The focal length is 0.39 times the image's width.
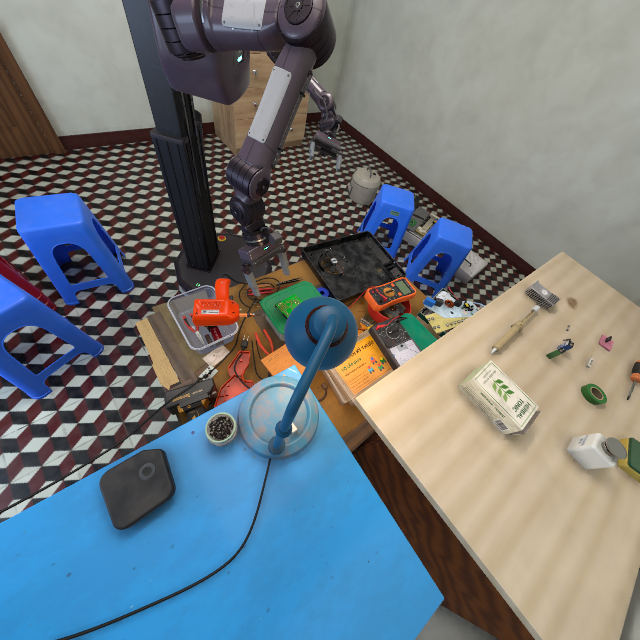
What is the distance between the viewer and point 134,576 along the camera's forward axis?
0.459 m

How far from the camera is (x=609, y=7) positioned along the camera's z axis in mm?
1553

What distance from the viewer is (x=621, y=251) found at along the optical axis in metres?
1.931

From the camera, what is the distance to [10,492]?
41.19 inches

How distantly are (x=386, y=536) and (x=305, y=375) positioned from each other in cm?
45.9

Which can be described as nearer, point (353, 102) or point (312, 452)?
point (312, 452)

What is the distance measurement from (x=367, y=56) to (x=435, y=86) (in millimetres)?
881

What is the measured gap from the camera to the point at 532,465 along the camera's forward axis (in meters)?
0.682

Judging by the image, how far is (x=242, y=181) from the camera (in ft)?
1.865

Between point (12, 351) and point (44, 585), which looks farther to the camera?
point (12, 351)

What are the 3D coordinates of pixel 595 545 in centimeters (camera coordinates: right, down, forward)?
(62.1, 50.8, 61.1)

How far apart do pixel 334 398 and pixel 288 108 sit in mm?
766

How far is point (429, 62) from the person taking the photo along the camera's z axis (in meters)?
2.346

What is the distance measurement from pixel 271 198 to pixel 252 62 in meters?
0.976

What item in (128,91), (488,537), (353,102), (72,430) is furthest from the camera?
(353,102)

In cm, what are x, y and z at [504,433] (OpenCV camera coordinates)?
(47.9, 29.5, 70.3)

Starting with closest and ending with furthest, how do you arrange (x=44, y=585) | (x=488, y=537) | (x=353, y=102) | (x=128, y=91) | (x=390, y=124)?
(x=44, y=585) → (x=488, y=537) → (x=128, y=91) → (x=390, y=124) → (x=353, y=102)

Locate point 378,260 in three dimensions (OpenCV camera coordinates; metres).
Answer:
(0.276, -0.280, 1.276)

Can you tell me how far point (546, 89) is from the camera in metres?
1.879

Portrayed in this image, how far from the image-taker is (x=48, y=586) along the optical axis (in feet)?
1.426

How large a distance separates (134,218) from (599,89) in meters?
3.161

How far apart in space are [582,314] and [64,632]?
63.77 inches

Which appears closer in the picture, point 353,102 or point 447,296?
point 447,296
